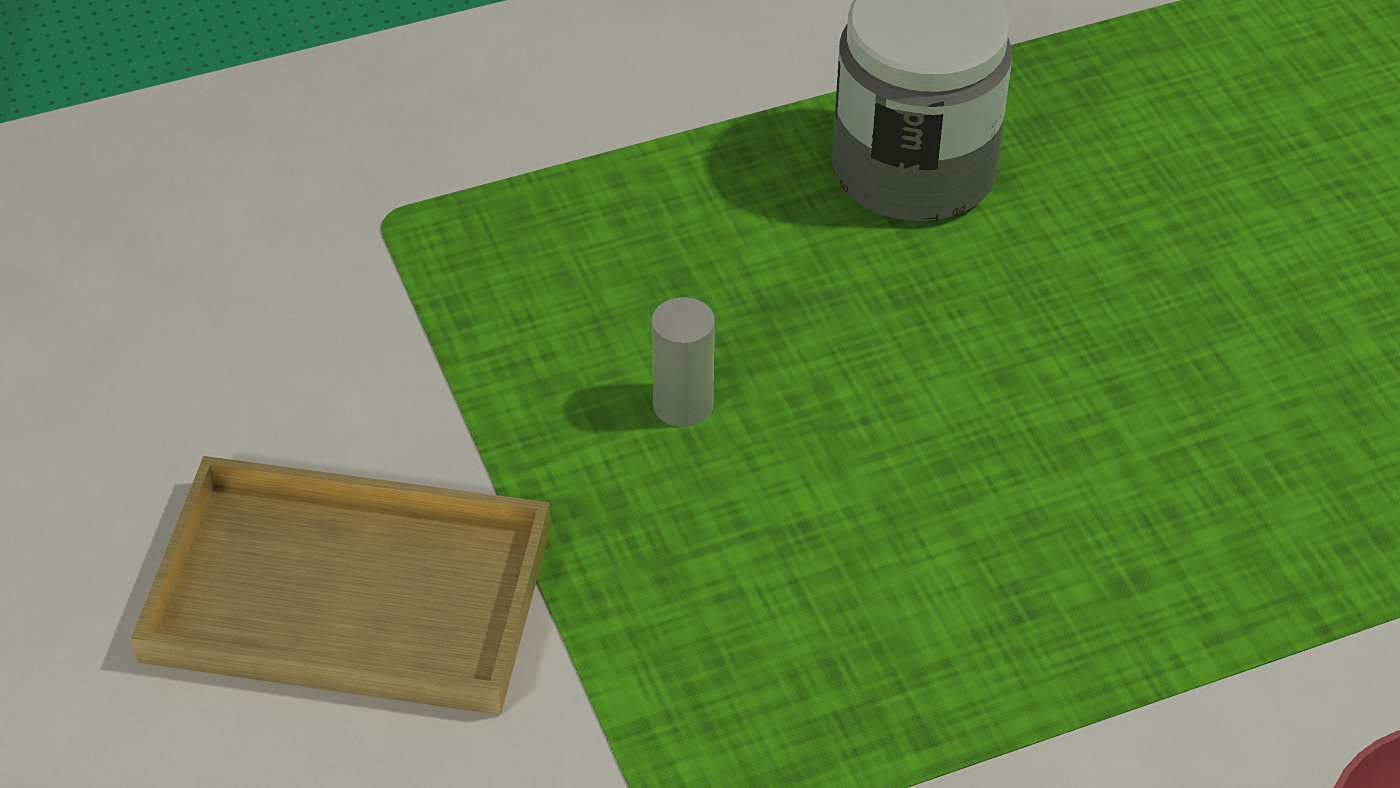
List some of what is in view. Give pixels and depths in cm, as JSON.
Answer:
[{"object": "cylinder", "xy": [683, 361], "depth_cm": 114.6}, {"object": "jar", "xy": [921, 105], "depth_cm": 121.0}]

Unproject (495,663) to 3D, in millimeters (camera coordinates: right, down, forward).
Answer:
(-88, 116, 1066)

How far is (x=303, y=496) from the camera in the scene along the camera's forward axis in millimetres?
1146

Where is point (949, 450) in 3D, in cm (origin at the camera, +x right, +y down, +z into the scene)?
(11.9, 2.7, 117.2)

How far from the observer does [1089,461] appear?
116.8cm

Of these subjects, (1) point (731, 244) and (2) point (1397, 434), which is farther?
(1) point (731, 244)

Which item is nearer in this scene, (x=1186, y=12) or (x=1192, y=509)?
(x=1192, y=509)

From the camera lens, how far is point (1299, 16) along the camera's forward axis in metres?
1.388

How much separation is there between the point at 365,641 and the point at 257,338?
200 mm

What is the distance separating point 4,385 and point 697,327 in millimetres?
342

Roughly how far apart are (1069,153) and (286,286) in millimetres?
417

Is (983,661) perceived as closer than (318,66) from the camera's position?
Yes

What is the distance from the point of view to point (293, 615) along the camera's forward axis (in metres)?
1.101

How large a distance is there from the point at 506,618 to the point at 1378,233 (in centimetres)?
50.3

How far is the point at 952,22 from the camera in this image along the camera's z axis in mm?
1221

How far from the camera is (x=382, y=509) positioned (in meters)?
1.142

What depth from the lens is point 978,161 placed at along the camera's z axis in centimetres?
125.1

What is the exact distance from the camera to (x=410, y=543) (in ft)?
3.703
